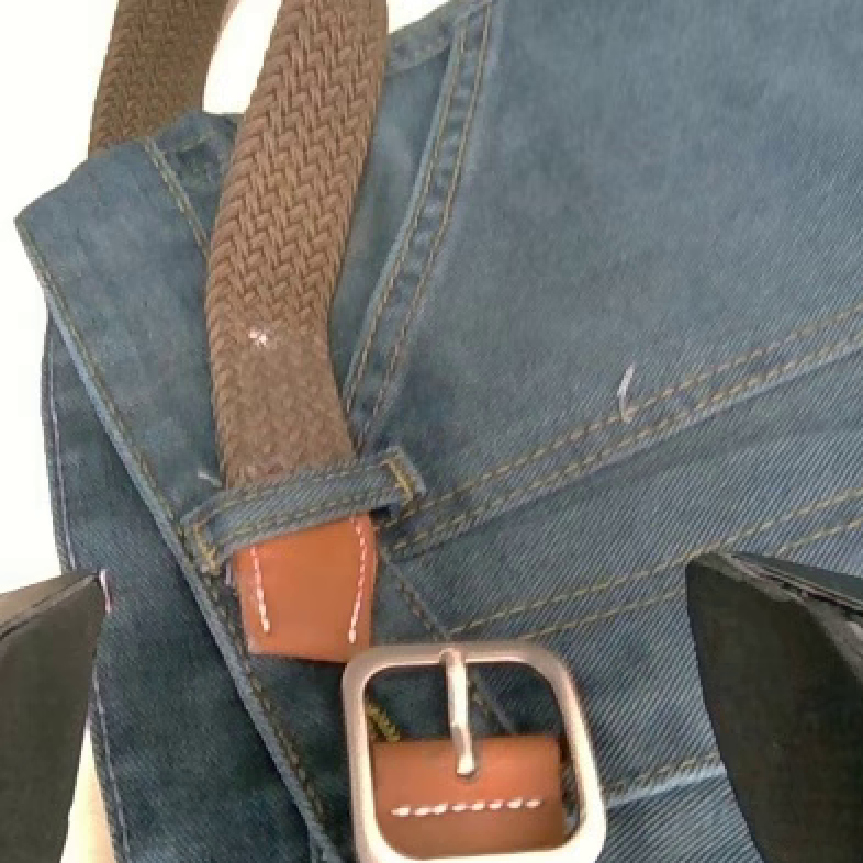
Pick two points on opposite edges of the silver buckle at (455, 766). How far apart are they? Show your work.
True size ≈ 3.3 cm
Opposite edges: (349, 775), (592, 756)
Size in pixels = √((592 − 349)² + (775 − 756)²) = 244 px
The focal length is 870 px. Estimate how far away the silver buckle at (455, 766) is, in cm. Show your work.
Depth = focal length × true size / size in pixels = 870 × 3.3 / 244 = 11.8 cm
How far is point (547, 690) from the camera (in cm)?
13.0
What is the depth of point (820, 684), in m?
0.073
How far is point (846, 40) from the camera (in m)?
0.173
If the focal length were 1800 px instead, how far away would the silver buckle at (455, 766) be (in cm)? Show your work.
Depth = focal length × true size / size in pixels = 1800 × 3.3 / 244 = 24.3 cm
